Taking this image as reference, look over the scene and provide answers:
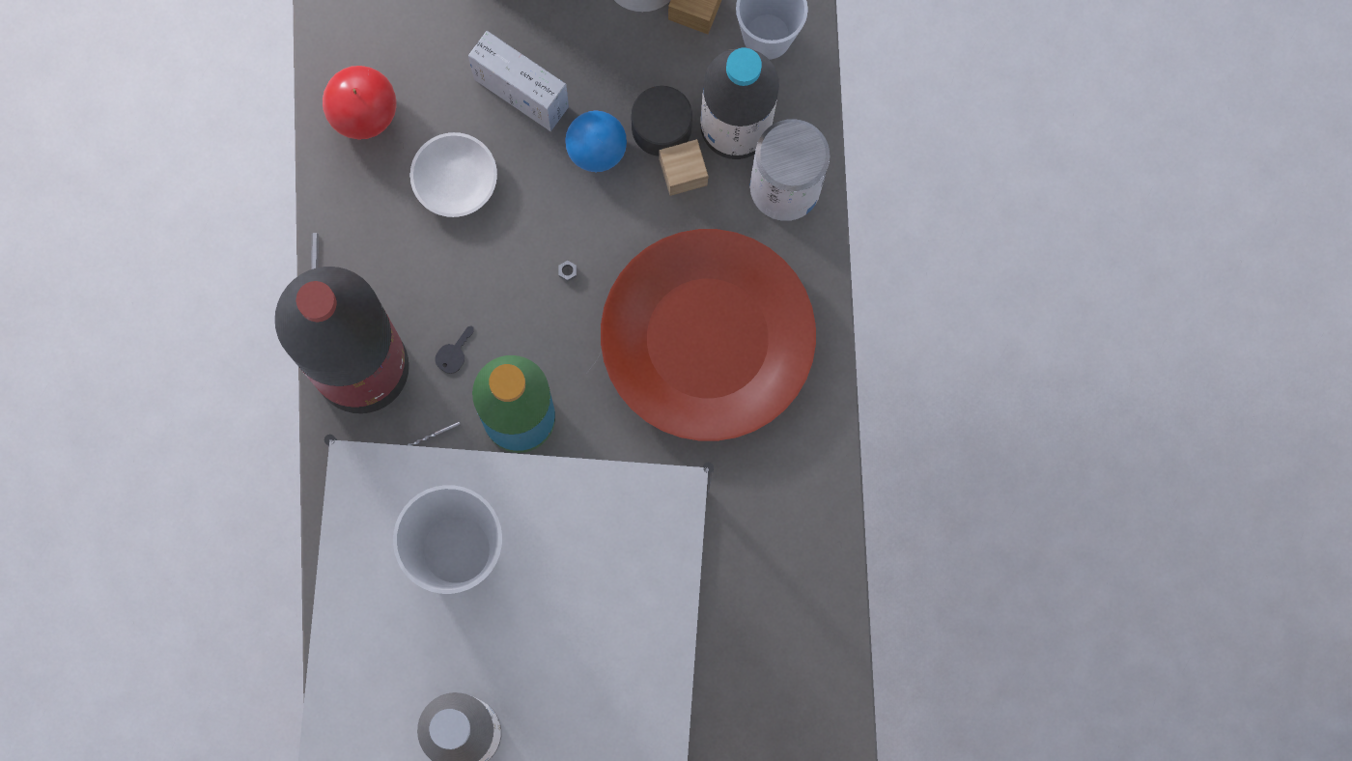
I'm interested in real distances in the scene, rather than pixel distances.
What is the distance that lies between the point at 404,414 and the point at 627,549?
307 mm

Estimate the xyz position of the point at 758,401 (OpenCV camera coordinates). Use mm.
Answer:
(76, 19, 2182)

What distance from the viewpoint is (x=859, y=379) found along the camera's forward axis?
3.00 metres

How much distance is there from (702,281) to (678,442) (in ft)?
0.50

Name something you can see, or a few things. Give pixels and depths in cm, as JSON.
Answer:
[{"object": "can", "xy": [789, 169], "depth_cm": 210.6}, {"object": "cup", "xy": [771, 24], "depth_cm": 225.1}]

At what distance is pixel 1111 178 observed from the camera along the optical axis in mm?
3047

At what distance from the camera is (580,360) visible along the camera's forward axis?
2.20 meters

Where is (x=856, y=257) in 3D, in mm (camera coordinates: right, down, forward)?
(229, -156, 3025)

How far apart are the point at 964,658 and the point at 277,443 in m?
0.89

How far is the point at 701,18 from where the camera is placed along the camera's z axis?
221.5 cm

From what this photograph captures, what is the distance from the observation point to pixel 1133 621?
2954mm

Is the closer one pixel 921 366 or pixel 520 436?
pixel 520 436

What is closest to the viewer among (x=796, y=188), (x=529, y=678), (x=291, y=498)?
(x=529, y=678)

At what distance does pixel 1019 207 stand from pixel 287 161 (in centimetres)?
93.5

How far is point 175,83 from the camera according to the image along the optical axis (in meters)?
3.05

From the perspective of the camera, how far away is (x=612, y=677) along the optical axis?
1975 mm

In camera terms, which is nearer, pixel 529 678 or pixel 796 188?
pixel 529 678

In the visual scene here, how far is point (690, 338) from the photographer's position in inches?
86.63
